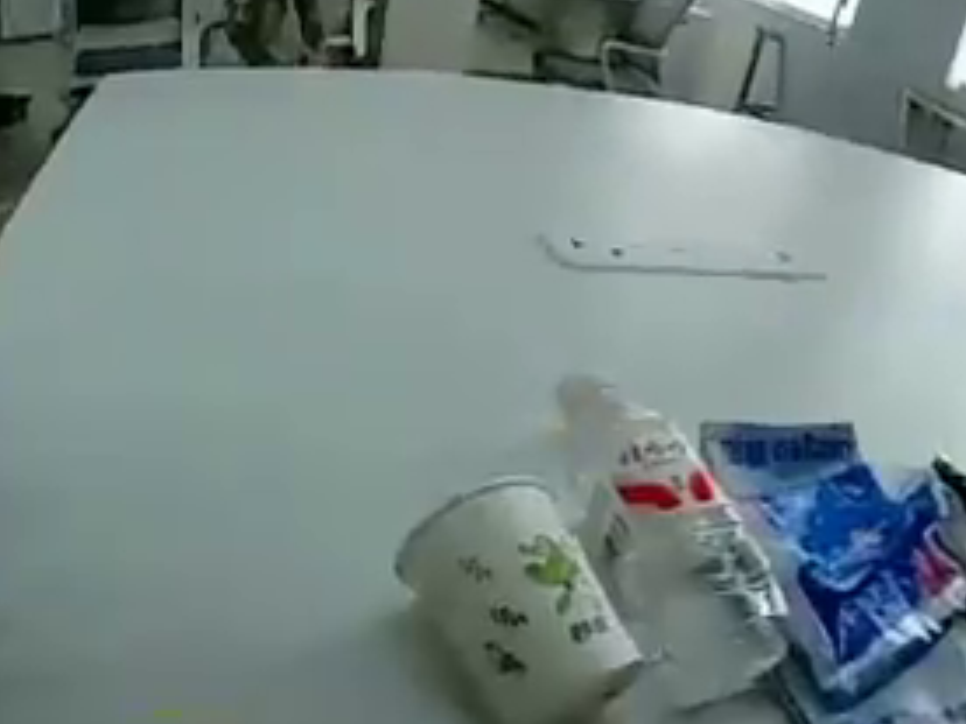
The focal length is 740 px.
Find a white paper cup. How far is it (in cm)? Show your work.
Position in the image: (512, 599)
Edge pixels: (453, 502), (592, 712)
Apparent span = sqrt((592 - 453)**2 + (712 - 502)**2) = 252 px
Actual span ~ 8.9 cm
Depth = focal length * actual span / apparent span = 740 * 8.9 / 252 = 26.1 cm
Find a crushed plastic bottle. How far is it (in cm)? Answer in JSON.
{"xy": [684, 564], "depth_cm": 29.3}
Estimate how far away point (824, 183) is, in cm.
96.9
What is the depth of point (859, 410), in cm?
49.8
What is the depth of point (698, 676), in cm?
29.8
